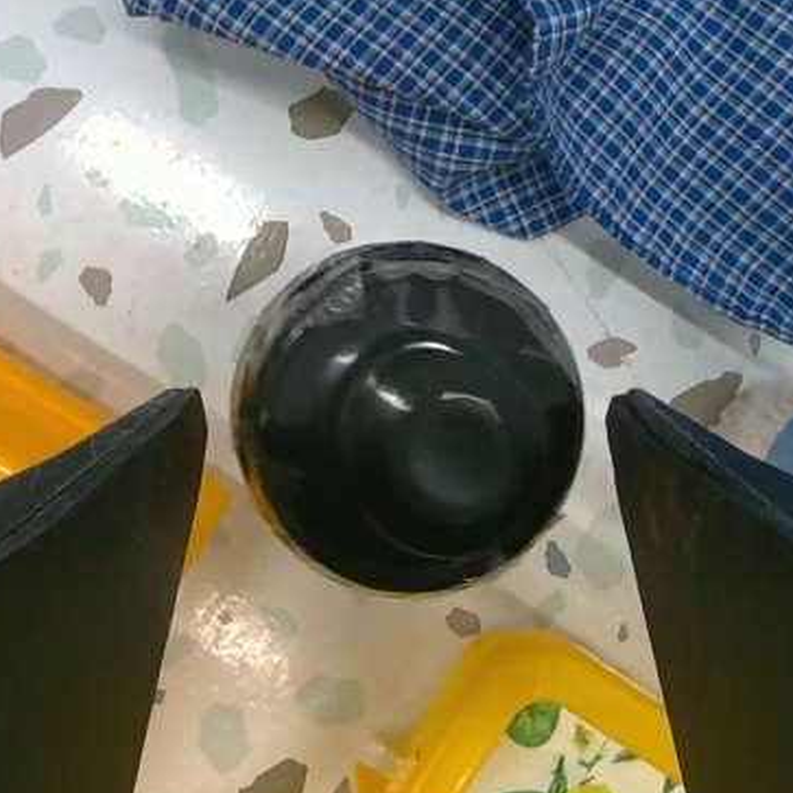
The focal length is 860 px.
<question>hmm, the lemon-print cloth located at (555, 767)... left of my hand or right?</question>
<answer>Looks like right.</answer>
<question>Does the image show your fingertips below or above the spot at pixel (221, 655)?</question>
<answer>The fingertips appear above the spot at pixel (221, 655) in the image.</answer>
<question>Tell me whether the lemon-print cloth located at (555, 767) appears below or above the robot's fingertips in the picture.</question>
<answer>In the picture, the lemon-print cloth located at (555, 767) is below the robot's fingertips.</answer>
